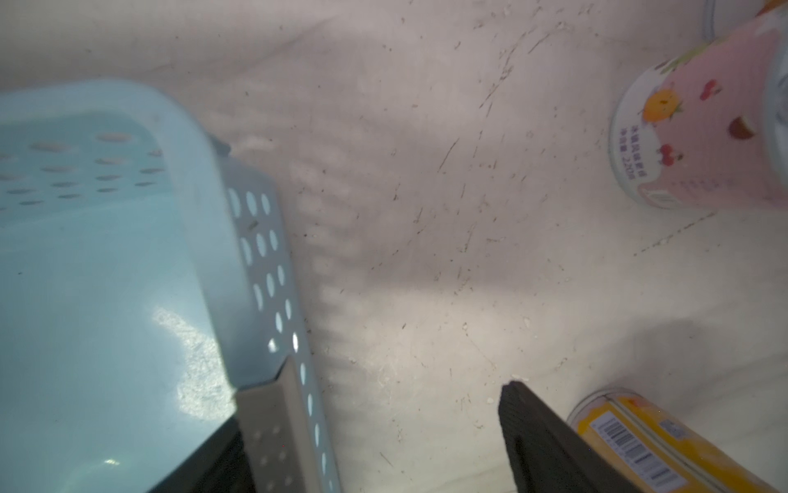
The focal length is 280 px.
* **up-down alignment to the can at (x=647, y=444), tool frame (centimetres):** 6 down
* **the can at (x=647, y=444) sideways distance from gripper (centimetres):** 12 to the right
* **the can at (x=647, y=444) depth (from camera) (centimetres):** 13
